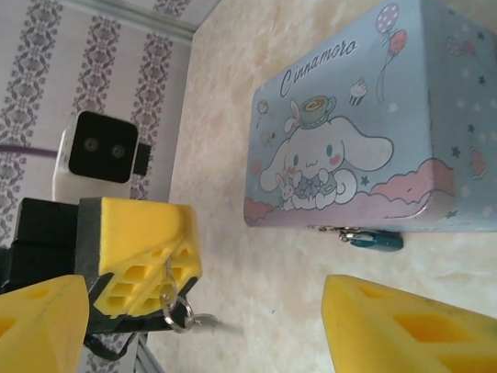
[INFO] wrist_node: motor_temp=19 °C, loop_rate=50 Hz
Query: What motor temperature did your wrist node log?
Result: The logged motor temperature was 19 °C.
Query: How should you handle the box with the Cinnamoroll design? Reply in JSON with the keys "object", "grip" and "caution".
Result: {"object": "Cinnamoroll box", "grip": "hold it firmly but gently by opposite sides", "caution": "keep it level and avoid denting or scratching the printed surface"}
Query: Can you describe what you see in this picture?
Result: A pale blue and pink Cinnamoroll box rests on a marbled surface beside a small teal item, with a second yellow and black gripper to the left holding something with a metal ring.
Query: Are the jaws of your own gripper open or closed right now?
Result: Your gripper is open.
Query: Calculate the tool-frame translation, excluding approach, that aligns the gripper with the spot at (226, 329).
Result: Right by 30 mm, down by 320 mm
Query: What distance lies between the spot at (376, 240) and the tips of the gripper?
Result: 191 mm
